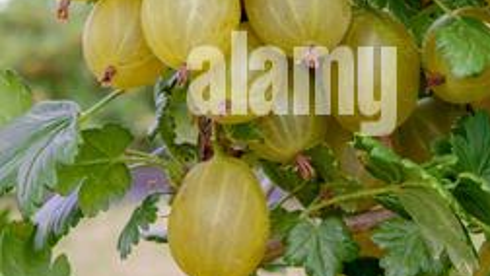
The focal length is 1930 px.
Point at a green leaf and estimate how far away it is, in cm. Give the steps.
Position in the image: (422, 205)
Opposite edges: (362, 137), (475, 267)
Size in the image = sqrt((475 - 362)**2 + (267 - 137)**2) = 172 px
True size ~ 3.5 cm
Distance = focal length * true size / size in the image = 1930 * 3.5 / 172 = 39.3 cm
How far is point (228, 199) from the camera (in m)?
0.404
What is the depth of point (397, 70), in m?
0.407
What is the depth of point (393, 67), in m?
0.406
